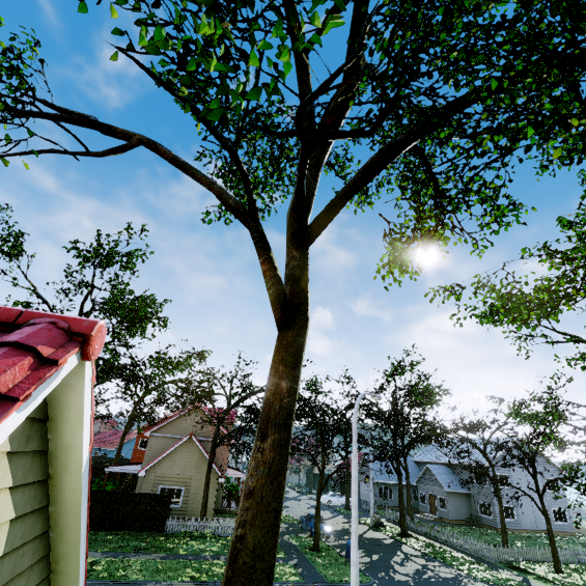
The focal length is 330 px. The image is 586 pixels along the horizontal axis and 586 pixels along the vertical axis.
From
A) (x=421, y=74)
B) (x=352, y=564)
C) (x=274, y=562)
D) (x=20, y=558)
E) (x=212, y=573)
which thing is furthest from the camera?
(x=212, y=573)

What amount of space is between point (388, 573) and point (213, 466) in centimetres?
1544

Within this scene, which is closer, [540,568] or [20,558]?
[20,558]

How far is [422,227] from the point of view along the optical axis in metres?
14.6

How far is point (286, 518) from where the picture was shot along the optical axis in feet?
111

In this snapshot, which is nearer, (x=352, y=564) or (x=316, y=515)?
(x=352, y=564)

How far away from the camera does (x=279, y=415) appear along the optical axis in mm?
8124

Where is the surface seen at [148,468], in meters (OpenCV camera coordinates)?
(-12.00, 14.58, 28.12)

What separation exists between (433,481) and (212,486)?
28.7 meters

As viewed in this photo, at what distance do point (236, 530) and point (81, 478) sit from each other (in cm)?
502

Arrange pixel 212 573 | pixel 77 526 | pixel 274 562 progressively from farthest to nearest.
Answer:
pixel 212 573 → pixel 274 562 → pixel 77 526

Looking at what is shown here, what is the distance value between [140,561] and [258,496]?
655 inches

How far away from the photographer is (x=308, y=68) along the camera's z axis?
1195cm

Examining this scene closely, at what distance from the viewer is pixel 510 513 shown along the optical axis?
36.3 metres

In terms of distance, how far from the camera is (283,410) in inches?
322

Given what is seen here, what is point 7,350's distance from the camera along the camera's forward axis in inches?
87.8

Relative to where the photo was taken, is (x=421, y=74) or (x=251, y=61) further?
(x=421, y=74)

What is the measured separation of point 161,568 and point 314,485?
5196 cm

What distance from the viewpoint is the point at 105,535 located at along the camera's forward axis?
70.9ft

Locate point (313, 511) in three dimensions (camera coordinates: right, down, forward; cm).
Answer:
(249, 2574, 3967)

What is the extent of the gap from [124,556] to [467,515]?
122ft

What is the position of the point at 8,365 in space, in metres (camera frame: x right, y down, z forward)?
(-1.78, 0.45, 2.11)

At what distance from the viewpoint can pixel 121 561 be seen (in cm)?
1811
